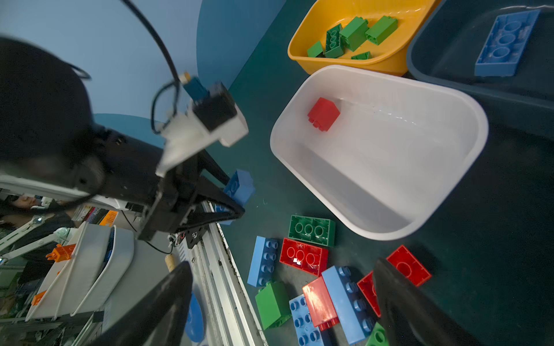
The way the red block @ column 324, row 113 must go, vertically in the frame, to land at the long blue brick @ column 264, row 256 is down.
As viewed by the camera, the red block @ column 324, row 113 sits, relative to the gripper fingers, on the right.
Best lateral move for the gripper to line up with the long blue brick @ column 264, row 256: left.
